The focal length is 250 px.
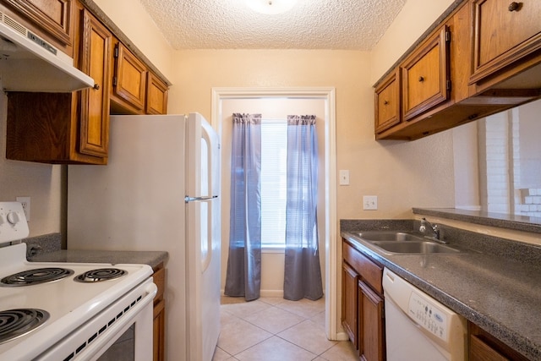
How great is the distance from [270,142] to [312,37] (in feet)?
4.23

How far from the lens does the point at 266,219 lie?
3.06 metres

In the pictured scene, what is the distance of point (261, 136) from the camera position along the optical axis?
3004mm

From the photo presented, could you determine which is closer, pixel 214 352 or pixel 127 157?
pixel 127 157

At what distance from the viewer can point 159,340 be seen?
1.31 m

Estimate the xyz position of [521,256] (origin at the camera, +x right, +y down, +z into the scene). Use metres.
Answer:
(1.14, 0.35, 1.14)

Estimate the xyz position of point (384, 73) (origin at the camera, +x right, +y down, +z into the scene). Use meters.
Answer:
(0.88, -0.82, 1.93)

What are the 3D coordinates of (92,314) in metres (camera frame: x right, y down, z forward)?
(-0.51, 0.38, 0.72)

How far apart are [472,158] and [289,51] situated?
192 centimetres

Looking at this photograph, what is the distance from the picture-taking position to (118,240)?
1.43 meters

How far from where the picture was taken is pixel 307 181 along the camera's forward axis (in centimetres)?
292

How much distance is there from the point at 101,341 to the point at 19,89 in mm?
1132

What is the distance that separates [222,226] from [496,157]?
2852 millimetres

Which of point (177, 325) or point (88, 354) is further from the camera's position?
point (177, 325)

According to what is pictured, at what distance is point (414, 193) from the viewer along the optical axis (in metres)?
2.11

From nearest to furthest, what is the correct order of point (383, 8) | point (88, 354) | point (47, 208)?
point (88, 354)
point (47, 208)
point (383, 8)

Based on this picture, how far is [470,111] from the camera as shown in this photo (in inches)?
53.2

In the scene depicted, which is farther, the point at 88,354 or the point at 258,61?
the point at 258,61

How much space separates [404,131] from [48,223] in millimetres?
2316

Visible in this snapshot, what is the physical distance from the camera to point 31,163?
4.25 ft

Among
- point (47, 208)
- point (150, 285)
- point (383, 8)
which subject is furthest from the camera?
point (383, 8)

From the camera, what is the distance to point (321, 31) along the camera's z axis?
1.92m

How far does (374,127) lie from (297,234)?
4.77ft
